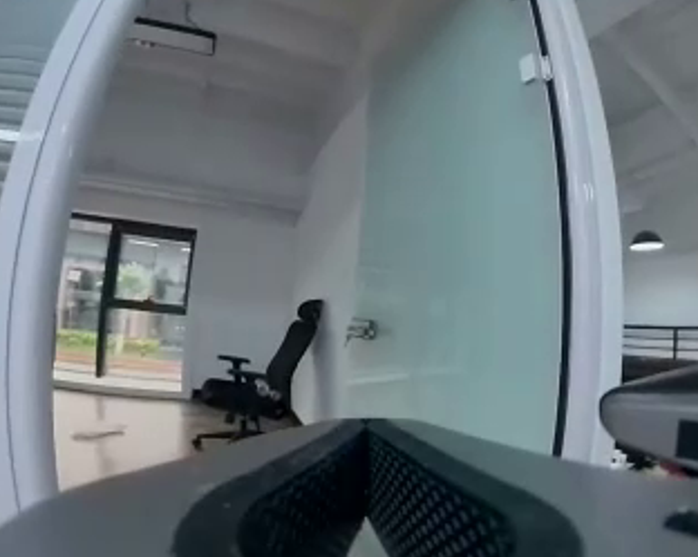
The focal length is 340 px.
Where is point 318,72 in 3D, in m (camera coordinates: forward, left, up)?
(2.917, 0.305, 1.990)

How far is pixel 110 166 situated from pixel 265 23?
201.9 centimetres

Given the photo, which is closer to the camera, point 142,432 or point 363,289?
point 363,289

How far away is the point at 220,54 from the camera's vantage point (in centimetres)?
267.0

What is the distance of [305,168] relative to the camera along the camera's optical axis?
11.646ft

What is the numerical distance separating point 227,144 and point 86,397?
2.861 meters

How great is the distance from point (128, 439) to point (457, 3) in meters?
3.128

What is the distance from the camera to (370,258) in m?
1.386

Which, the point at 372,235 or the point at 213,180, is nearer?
the point at 372,235

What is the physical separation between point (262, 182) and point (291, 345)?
1842 millimetres

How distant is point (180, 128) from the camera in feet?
10.174

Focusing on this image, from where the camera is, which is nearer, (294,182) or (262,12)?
(262,12)

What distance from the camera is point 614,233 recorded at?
2.262 feet

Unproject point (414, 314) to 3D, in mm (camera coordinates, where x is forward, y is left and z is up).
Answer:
(1097, -216, -120)

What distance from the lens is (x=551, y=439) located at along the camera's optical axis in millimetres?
656

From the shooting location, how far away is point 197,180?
3.153 metres

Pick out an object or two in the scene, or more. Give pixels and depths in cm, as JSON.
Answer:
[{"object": "door", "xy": [459, 233], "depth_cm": 94.7}]

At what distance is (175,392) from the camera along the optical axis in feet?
10.575
